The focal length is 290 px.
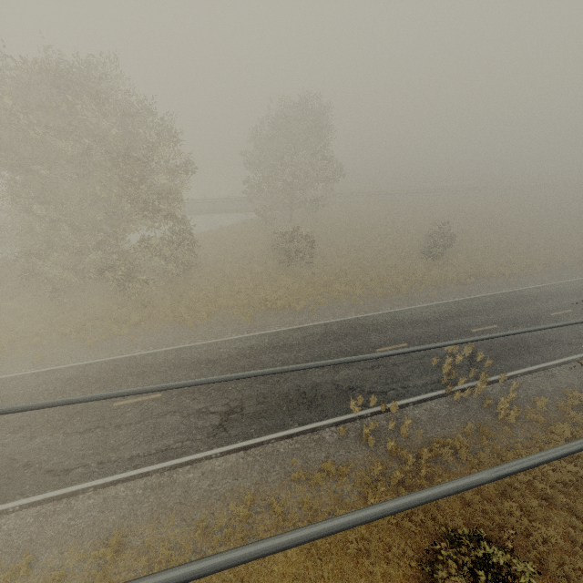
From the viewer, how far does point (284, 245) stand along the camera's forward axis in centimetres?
2634

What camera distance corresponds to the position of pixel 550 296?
2417 cm

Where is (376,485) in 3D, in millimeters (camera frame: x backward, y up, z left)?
(-12023, -8022, -3513)

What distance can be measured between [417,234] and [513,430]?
25.6m

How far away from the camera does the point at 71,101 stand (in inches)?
608

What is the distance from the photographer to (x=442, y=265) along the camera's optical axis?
2900 cm

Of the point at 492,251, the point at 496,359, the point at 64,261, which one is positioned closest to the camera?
the point at 496,359

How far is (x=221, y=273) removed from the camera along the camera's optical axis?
25.7 metres

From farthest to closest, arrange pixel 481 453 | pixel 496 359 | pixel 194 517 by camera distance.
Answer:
pixel 496 359 → pixel 481 453 → pixel 194 517

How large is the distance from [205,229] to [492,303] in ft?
102

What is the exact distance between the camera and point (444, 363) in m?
17.6

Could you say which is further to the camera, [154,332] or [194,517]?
[154,332]

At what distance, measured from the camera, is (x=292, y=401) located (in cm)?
1504

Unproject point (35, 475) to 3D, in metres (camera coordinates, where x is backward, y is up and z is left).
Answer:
(-11.80, -7.47, 10.38)

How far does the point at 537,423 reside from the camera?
48.0 ft

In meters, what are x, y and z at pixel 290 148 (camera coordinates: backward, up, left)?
(-29.70, 14.53, 0.14)

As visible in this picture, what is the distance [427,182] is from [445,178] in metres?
5.96

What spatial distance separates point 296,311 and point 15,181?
61.0 feet

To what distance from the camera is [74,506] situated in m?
11.1

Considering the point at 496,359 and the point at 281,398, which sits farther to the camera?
the point at 496,359

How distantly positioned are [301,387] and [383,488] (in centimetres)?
587

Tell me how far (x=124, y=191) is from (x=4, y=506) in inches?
634
